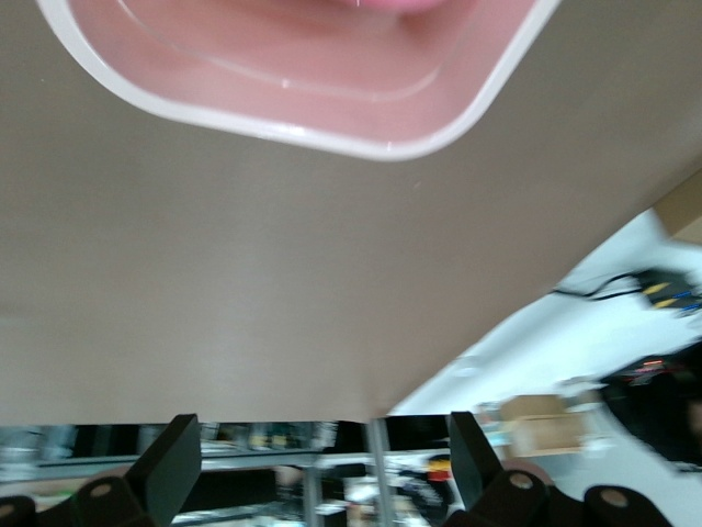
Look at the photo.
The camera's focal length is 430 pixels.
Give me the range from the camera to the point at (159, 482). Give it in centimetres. 11.8 cm
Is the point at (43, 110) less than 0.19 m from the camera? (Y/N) N
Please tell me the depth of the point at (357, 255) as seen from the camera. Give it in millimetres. 604 mm
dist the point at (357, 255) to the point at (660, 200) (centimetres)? 43.0 cm
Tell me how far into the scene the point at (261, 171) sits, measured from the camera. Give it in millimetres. 458 mm
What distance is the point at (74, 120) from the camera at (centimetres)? 38.2 cm
